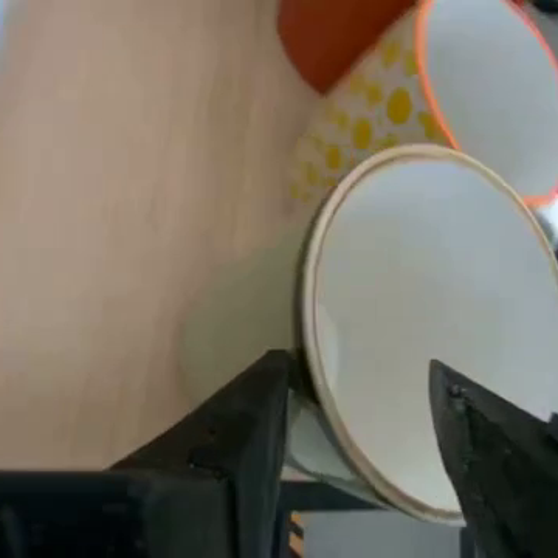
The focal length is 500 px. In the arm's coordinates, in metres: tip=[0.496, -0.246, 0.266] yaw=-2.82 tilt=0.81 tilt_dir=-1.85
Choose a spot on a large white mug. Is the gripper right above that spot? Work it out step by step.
Large white mug: at (464, 307)
Spot straight below the gripper: (186, 393)
Gap right in the image ~ 0.052 m
Gap up in the image ~ 0.023 m
Image right, in the arm's axes = (cos(yaw), sin(yaw)) = (cos(-2.82), sin(-2.82)) = (-0.949, -0.316)
Image up, in the arm's axes = (-sin(yaw), cos(yaw)) = (0.316, -0.949)
Move = gap right * image right + gap up * image up = 0.052 * (-0.949, -0.316) + 0.023 * (0.316, -0.949) = (-0.042, -0.038) m
Goal = tip + move = (0.496, -0.246) + (-0.042, -0.038) = (0.454, -0.284) m
Distance to move = sqrt((-0.042)**2 + (-0.038)**2) = 0.057 m
Lined up (within 0.02 m)? 0.057 >= 0.02, so no
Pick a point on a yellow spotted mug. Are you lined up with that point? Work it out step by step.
Yellow spotted mug: at (453, 86)
Spot straight below the gripper: (186, 393)
Gap right in the image ~ 0.066 m
Gap up in the image ~ 0.114 m
Image right, in the arm's axes = (cos(yaw), sin(yaw)) = (cos(-2.82), sin(-2.82)) = (-0.949, -0.316)
Image up, in the arm's axes = (-sin(yaw), cos(yaw)) = (0.316, -0.949)
Move = gap right * image right + gap up * image up = 0.066 * (-0.949, -0.316) + 0.114 * (0.316, -0.949) = (-0.027, -0.129) m
Goal = tip + move = (0.496, -0.246) + (-0.027, -0.129) = (0.469, -0.375) m
Distance to move = sqrt((-0.027)**2 + (-0.129)**2) = 0.132 m
Lined up (within 0.02 m)? 0.132 >= 0.02, so no
